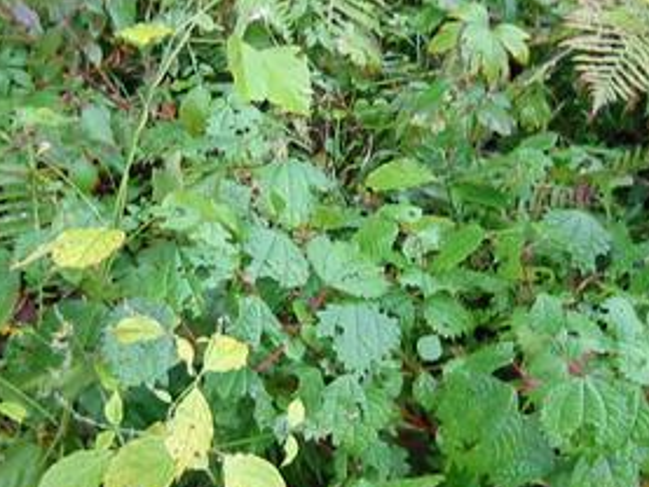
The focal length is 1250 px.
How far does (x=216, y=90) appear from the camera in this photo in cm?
277

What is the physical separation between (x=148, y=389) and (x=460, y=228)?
0.66 m

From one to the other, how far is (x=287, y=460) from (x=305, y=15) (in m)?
1.35

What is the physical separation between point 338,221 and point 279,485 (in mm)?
587

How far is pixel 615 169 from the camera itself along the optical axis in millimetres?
2879

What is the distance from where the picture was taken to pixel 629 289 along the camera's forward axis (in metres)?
2.52

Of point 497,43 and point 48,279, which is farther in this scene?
point 497,43

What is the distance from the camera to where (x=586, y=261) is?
7.90 feet

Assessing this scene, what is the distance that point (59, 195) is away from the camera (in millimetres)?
2501

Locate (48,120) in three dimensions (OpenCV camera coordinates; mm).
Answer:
(-529, -235, 2363)

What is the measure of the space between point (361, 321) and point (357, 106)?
912 mm

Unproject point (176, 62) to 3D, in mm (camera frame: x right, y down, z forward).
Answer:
(-345, -424, 2906)

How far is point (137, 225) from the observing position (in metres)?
2.35

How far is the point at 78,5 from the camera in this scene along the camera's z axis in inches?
112

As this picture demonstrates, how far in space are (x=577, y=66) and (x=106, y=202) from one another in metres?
1.21

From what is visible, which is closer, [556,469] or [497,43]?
[556,469]

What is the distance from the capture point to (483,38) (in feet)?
9.63

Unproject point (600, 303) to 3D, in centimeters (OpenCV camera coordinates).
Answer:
(52, 11, 238)

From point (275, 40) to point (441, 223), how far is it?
81 centimetres

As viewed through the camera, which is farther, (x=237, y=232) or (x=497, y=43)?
(x=497, y=43)

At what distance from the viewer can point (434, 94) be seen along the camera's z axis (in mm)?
2764
